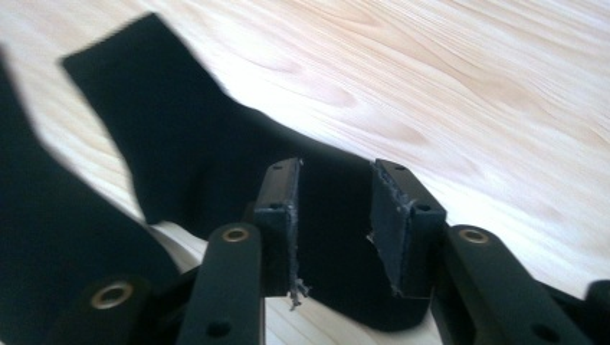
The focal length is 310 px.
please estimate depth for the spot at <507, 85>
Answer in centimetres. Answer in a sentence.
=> In camera coordinates, the spot at <507, 85> has a depth of 20.2 cm.
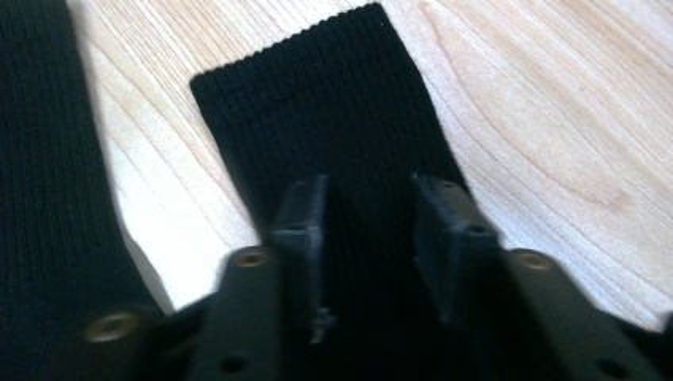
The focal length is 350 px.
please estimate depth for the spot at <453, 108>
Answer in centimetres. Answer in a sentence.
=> In camera coordinates, the spot at <453, 108> has a depth of 12.0 cm.
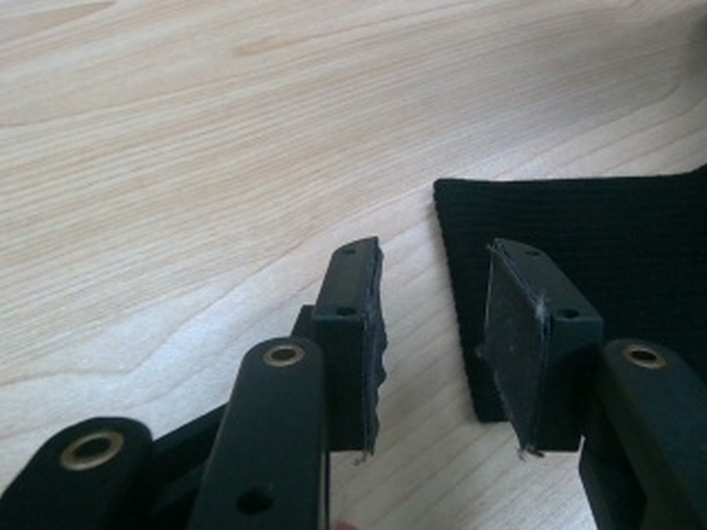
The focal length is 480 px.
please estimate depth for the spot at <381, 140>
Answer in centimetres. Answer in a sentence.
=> In camera coordinates, the spot at <381, 140> has a depth of 17.1 cm.
